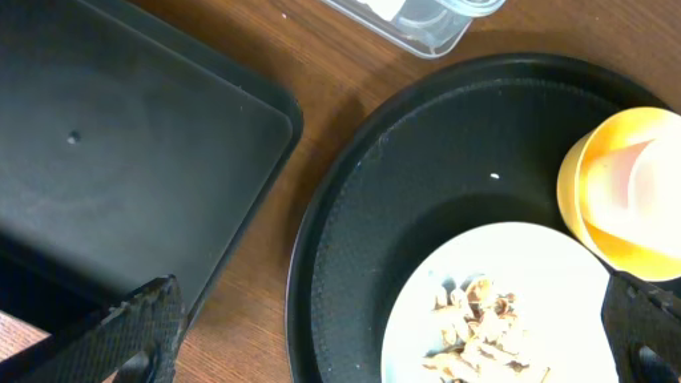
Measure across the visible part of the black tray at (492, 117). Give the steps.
True size ≈ 29.6 cm
Edge pixels: (286, 316), (601, 69)
Size in pixels = √((601 − 286)² + (316 − 69)²) = 400 px
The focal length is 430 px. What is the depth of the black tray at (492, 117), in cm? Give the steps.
Depth = focal length × true size ÷ size in pixels = 430 × 29.6 ÷ 400 = 31.8 cm
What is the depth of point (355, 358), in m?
0.303
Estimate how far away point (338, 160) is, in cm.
29.8
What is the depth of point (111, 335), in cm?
7.2
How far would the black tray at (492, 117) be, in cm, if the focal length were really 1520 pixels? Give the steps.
Depth = focal length × true size ÷ size in pixels = 1520 × 29.6 ÷ 400 = 112.5 cm
